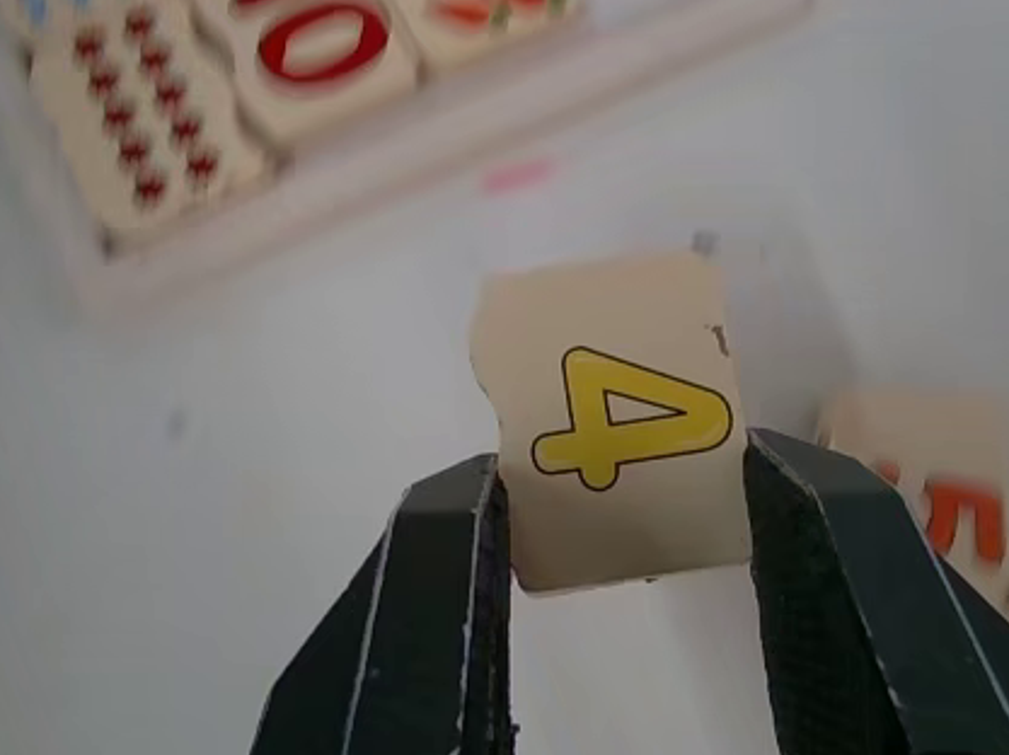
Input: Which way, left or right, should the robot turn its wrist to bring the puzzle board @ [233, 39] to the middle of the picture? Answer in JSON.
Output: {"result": "left"}
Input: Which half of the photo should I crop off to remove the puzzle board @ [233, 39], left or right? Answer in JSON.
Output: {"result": "left"}
